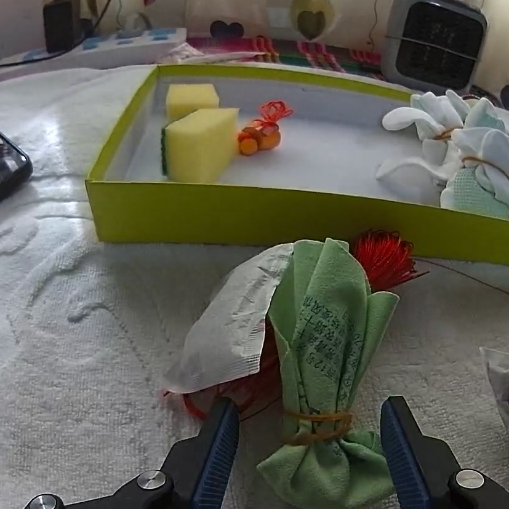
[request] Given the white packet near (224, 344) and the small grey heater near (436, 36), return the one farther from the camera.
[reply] The small grey heater, it's more distant.
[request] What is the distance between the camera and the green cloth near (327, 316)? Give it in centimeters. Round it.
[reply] About 12 centimeters.
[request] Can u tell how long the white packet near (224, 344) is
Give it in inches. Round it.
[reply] 2 inches end to end.
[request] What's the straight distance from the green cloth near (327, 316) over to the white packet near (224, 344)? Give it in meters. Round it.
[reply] They're about 0.03 meters apart.
